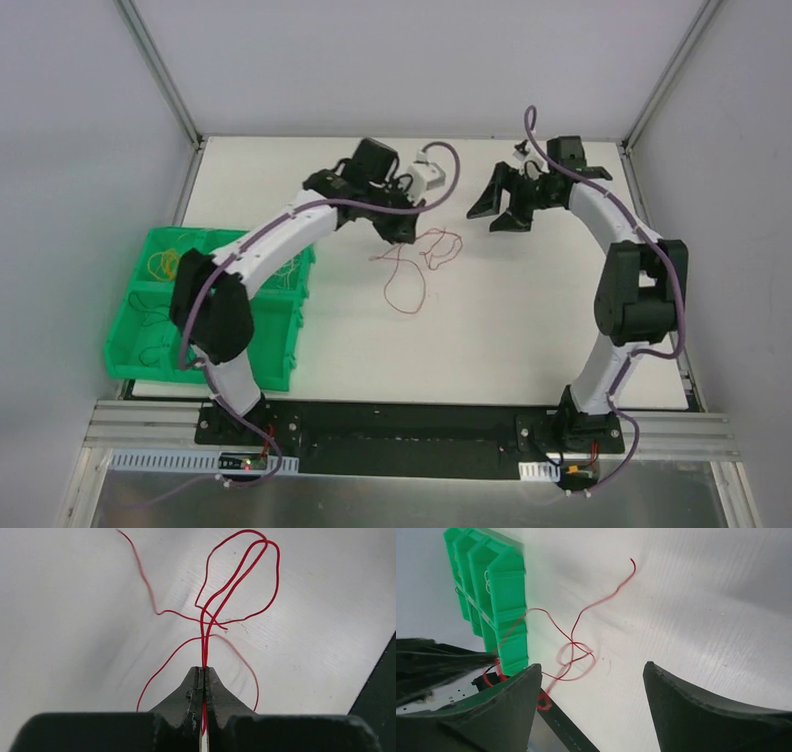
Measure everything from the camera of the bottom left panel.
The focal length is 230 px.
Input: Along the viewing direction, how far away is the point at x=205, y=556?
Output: approx. 299 millimetres
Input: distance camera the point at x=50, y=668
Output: approx. 291 millimetres
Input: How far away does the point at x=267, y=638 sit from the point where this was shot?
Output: approx. 321 millimetres
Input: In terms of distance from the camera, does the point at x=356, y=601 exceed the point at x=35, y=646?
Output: yes
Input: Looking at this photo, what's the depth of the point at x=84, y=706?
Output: approx. 301 millimetres
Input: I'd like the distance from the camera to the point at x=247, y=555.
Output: approx. 305 millimetres
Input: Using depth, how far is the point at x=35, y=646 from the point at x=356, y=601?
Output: approx. 435 millimetres
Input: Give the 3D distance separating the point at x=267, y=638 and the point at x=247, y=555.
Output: approx. 114 millimetres
